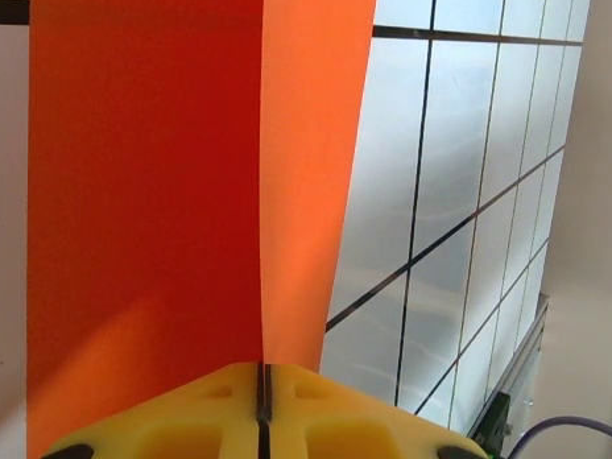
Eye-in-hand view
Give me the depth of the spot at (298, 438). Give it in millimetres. It's roughly 68 mm from the lens.
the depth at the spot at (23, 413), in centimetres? 9.3 cm, roughly.
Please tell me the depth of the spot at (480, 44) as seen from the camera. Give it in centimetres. Depth: 26.4 cm.
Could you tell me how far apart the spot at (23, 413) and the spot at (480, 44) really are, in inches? That's roughly 10.0 in.
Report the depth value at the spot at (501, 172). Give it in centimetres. Approximately 35.4 cm.
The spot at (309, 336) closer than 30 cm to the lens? yes
